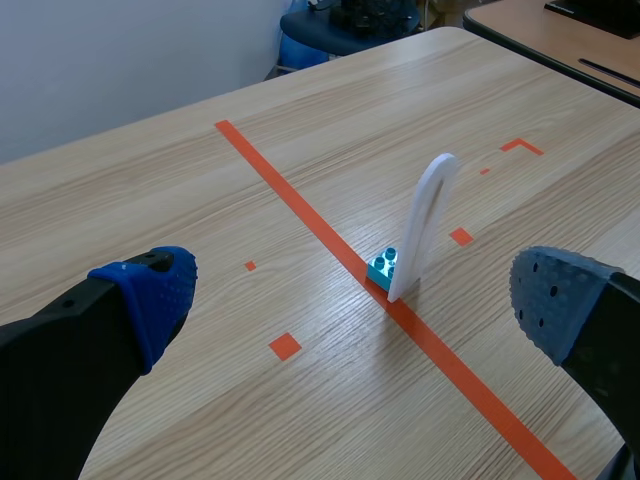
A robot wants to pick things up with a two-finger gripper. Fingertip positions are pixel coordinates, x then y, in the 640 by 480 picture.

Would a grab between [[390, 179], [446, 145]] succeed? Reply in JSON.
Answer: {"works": false, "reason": "misses"}

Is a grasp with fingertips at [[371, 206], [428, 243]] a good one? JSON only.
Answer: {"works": false, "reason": "misses"}

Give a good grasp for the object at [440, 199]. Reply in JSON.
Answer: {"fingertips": [[406, 185], [451, 205]]}

